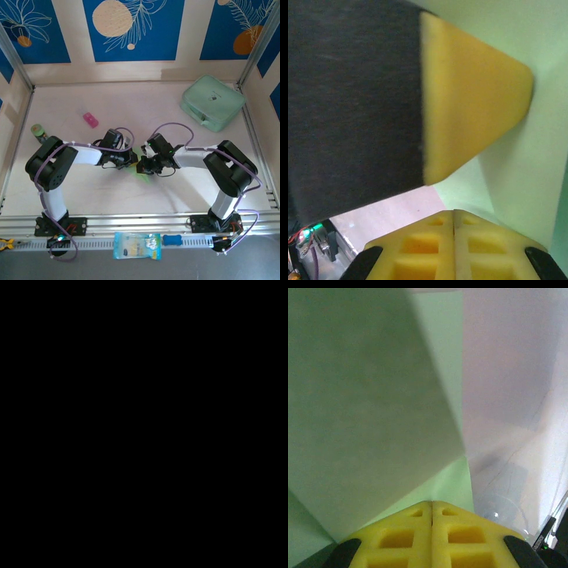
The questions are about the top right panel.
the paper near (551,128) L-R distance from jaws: Right by 29 mm
